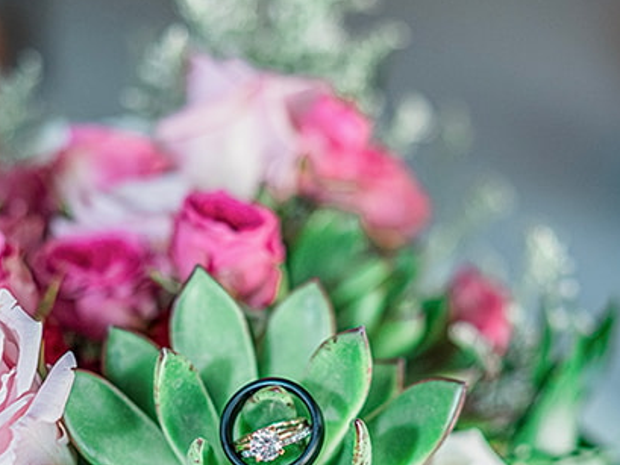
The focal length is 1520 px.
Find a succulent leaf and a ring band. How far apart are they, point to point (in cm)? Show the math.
Succulent leaf: pixel (212, 337), depth ≈ 34.4 cm
Ring band: pixel (272, 433), depth ≈ 31.3 cm
Offset across the image ≈ 2.6 cm
Depth offset = 34.4 − 31.3 = 3.1 cm
Straight-line distance = √(offset across the image² + depth offset²) = √(2.6² + 3.1²) = 4.0 cm
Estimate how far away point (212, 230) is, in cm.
38.6
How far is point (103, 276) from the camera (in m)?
0.394
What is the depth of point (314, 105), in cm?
47.9
